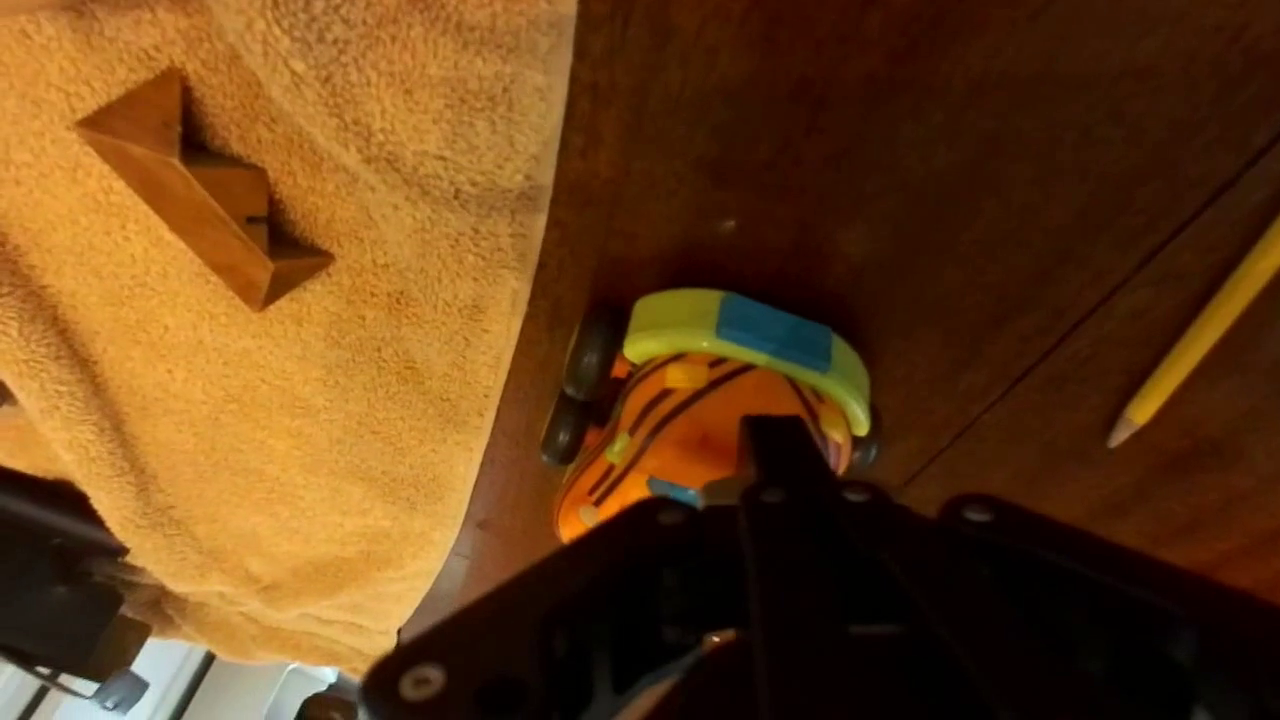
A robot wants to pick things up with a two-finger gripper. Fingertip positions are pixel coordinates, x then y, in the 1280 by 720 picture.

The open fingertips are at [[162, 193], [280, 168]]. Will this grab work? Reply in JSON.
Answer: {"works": true}

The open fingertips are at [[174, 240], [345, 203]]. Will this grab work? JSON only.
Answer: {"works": true}

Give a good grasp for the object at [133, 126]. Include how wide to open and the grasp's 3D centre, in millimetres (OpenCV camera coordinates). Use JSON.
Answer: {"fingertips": [[103, 172], [297, 126]], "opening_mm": 66, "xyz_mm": [-118, -56, 192]}

